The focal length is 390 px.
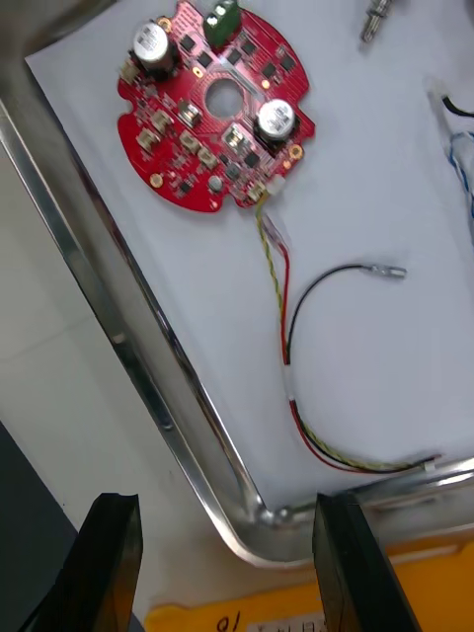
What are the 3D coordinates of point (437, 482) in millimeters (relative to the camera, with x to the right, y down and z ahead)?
(125, 99, 230)

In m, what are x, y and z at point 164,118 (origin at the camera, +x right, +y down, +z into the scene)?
(-0.030, -0.093, 0.183)

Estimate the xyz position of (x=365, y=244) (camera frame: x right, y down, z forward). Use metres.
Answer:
(0.070, -0.036, 0.198)

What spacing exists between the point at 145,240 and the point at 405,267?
13.8cm

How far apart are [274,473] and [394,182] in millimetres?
186

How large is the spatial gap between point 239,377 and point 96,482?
0.467 ft

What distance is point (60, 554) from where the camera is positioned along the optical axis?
30.4cm

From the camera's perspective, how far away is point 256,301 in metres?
0.217

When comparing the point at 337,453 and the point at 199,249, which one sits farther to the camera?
the point at 337,453

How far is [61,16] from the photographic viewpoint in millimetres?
182

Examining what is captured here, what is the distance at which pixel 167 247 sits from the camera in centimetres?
21.5

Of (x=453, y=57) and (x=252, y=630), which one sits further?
(x=252, y=630)

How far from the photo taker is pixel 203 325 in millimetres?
227

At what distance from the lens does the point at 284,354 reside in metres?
0.223

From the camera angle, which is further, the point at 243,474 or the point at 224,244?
the point at 243,474

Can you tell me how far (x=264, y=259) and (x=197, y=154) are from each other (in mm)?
62

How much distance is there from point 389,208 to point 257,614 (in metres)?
0.283

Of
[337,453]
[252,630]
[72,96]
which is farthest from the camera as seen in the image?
[252,630]

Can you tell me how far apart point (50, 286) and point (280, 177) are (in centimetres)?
15.3

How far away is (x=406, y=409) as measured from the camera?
0.223 metres

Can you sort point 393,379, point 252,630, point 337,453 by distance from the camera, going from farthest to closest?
point 252,630 → point 337,453 → point 393,379

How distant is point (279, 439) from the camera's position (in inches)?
9.57

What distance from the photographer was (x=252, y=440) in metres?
0.247
